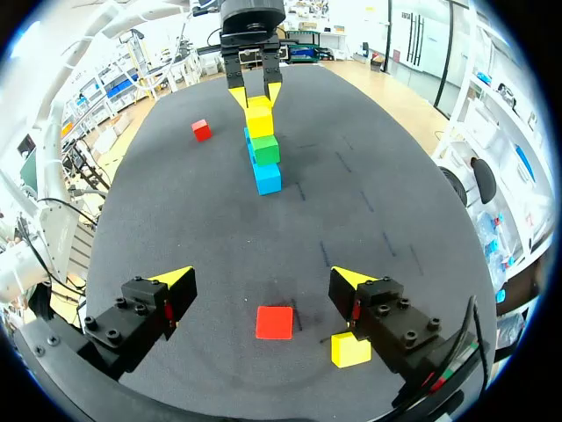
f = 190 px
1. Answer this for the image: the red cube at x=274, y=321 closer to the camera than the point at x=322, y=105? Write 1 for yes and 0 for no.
1
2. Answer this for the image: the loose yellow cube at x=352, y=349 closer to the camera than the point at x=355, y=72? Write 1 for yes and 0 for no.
1
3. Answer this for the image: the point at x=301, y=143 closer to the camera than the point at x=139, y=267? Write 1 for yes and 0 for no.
0
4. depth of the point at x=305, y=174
Somewhere near 0.258 m.
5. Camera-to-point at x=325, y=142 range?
Roughly 0.294 m.
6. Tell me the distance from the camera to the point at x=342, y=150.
0.280 m or so.
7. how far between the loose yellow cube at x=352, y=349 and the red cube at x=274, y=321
Around 0.088 m, point to point.
